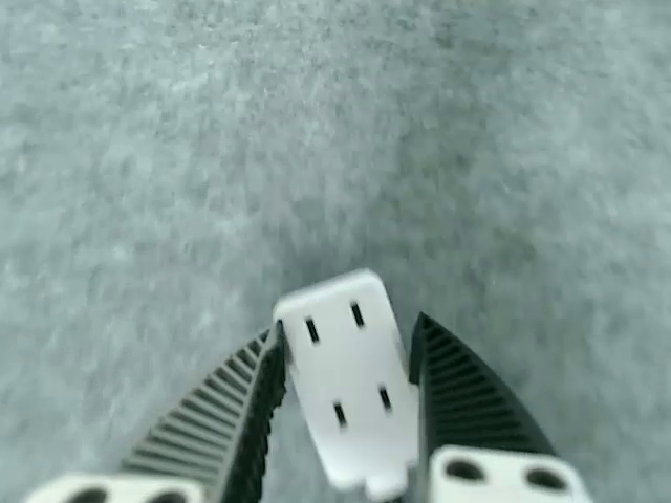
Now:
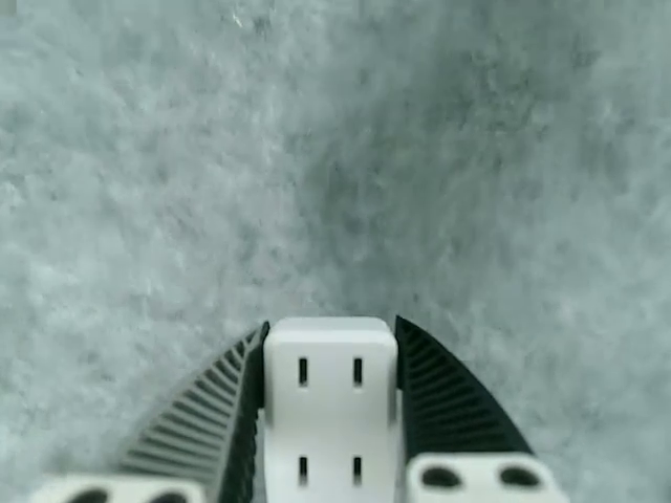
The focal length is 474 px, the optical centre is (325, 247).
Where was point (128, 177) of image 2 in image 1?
out of view
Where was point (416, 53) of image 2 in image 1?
hidden
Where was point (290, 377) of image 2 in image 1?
moved
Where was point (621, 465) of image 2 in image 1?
out of view
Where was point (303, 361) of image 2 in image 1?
moved
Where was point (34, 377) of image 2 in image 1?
out of view
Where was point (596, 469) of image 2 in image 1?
out of view
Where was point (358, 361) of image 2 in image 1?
moved
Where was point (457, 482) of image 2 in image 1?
on the gripper
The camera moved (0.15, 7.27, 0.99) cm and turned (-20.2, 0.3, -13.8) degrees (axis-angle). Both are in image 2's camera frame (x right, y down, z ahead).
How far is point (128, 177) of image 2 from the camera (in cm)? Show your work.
In image 1: out of view, so can't triangulate
Depth ≈ 13.6 cm
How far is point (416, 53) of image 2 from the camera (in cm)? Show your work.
In image 1: hidden, so can't triangulate
Depth ≈ 14.9 cm
